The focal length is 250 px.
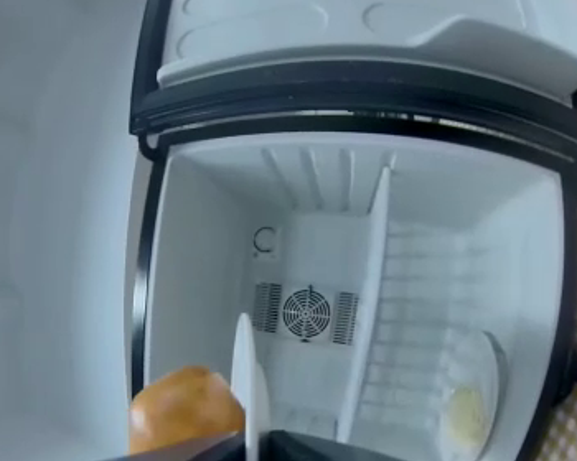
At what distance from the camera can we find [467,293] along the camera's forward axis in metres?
0.333

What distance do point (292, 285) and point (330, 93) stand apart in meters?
0.290

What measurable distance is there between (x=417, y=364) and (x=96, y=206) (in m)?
1.724

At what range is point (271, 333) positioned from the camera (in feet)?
1.293

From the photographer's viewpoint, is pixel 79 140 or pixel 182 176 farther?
pixel 79 140

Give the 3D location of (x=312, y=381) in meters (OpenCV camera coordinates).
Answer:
(0.045, 0.248, 0.364)

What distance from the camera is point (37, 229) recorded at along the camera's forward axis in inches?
57.49

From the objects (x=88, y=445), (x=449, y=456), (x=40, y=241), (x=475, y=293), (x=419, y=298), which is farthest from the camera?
(x=40, y=241)

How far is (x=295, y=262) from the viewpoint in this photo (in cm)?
41.1

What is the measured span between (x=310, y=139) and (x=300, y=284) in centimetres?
23.8

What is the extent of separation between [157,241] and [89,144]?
1813mm

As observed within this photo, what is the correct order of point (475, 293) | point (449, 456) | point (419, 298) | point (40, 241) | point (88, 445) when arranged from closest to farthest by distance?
1. point (449, 456)
2. point (475, 293)
3. point (419, 298)
4. point (88, 445)
5. point (40, 241)

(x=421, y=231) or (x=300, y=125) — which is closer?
(x=300, y=125)

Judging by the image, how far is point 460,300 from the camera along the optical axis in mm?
344

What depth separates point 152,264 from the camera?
0.242 m

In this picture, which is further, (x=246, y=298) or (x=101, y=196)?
(x=101, y=196)

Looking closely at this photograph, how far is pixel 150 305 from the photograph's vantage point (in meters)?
0.232

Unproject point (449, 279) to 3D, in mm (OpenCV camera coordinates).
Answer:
(258, 64, 364)

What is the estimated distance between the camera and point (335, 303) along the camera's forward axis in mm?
385

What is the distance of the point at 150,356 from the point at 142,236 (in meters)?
0.135

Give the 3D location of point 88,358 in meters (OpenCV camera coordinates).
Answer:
(-1.290, 0.738, 1.151)

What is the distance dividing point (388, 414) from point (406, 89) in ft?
1.443

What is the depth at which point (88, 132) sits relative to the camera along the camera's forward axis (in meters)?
1.486
